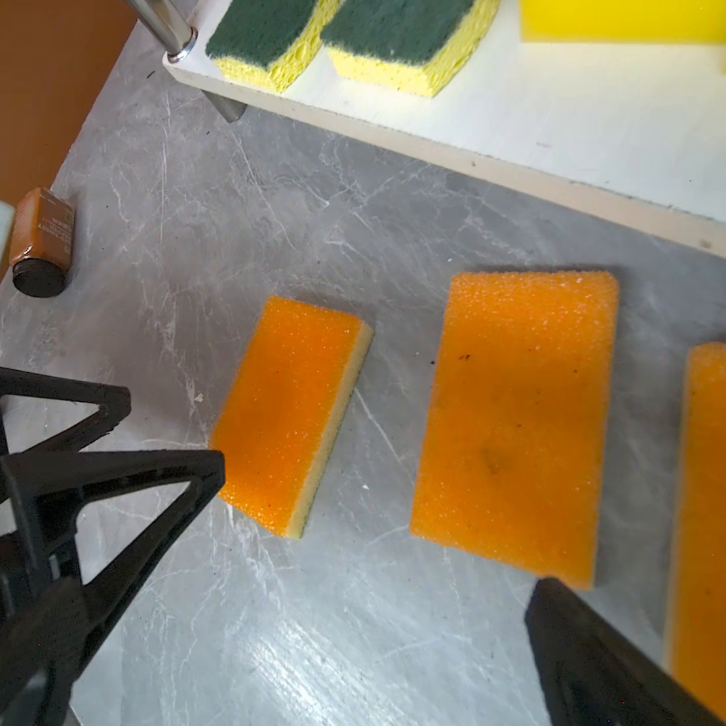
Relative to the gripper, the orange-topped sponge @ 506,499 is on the right.
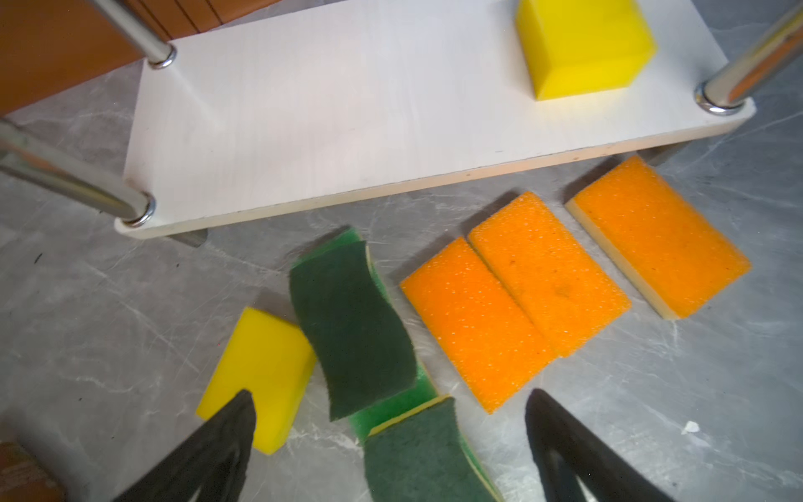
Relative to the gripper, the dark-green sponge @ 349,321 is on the left.
